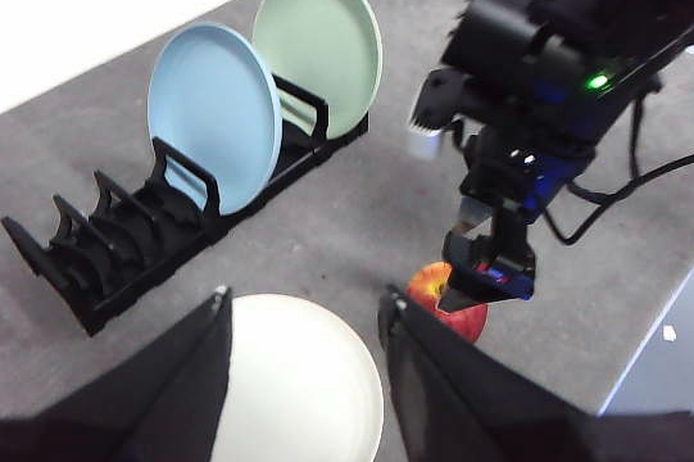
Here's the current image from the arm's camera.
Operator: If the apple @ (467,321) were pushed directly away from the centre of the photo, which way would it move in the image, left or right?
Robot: Right
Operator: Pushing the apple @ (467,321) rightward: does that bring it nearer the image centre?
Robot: No
